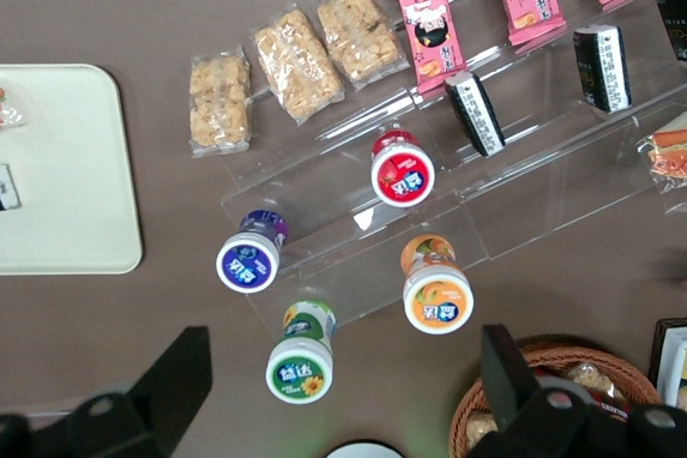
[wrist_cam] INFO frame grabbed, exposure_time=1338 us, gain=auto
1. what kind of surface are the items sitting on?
Plain grey-brown tabletop
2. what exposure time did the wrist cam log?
The logged exposure time is 1338 us.
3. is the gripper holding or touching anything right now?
No, nothing
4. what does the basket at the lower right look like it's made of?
It looks like woven brown wicker or rattan.
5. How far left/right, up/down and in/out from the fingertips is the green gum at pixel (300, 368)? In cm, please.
left by 5.6 centimeters, down by 13.7 centimeters, forward by 20.7 centimeters
